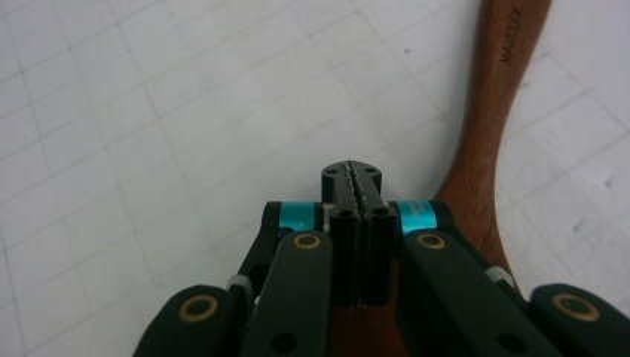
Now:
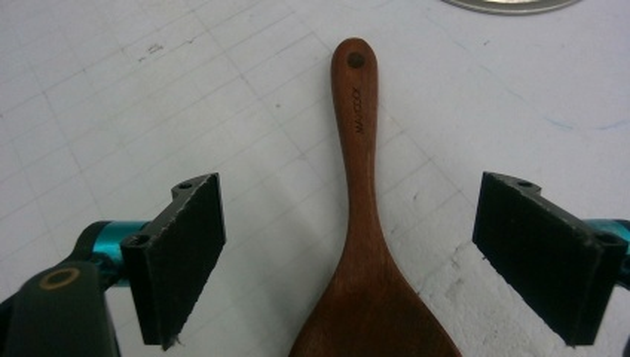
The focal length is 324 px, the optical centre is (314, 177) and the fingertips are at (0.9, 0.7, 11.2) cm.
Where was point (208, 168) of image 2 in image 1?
[317, 124]
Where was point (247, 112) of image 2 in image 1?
[367, 56]
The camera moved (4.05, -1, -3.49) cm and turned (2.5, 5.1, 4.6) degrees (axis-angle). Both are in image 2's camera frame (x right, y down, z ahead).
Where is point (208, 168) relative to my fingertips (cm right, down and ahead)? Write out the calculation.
Same point in image 1: (317, 124)
Lens distortion: small
With the camera's turn undone = (317, 124) rotated by (-2.5, -5.1, -4.6) degrees = (285, 139)
Parallax in x = 285 - 208 = 77 px
Pixels from centre = 285 - 314 = -29 px
Depth = (focal length * move right - pixels from centre * move ahead) / parallax = (324 * 4.05 - (-29) * (-3.49)) / 77 = (1312.2 - 101.21) / 77 = 1210.99 / 77 = 15.7 cm
Right of the camera = (x - centre x) * depth / focal length = (208 - 314) * 15.7 / 324 = -5.1 cm
Down from the camera = (y - centre y) * depth / focal length = (168 - 177) * 15.7 / 324 = -0.4 cm
Offset = (right, down, depth) - fingertips = (-5.1, -0.4, 15.7) - (0.9, 0.7, 11.2) = (-6.0, -1.1, 4.5) cm
If I closed now, would that point be between the fingertips? no
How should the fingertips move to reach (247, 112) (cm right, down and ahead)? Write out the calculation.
Same point in image 1: (367, 56)
Lens distortion: small
With the camera's turn undone = (367, 56) rotated by (-2.5, -5.1, -4.6) degrees = (328, 70)
Parallax in x = 328 - 247 = 81 px
Pixels from centre = 328 - 314 = 14 px
Depth = (focal length * move right - pixels from centre * move ahead) / parallax = (324 * 4.05 - 14 * (-3.49)) / 81 = (1312.2 - (-48.86)) / 81 = 1361.06 / 81 = 16.8 cm
Right of the camera = (x - centre x) * depth / focal length = (247 - 314) * 16.8 / 324 = -3.5 cm
Down from the camera = (y - centre y) * depth / focal length = (112 - 177) * 16.8 / 324 = -3.4 cm
Offset = (right, down, depth) - fingertips = (-3.5, -3.4, 16.8) - (0.9, 0.7, 11.2) = (-4.4, -4.1, 5.6) cm
If I closed now, would that point be between the fingertips? no
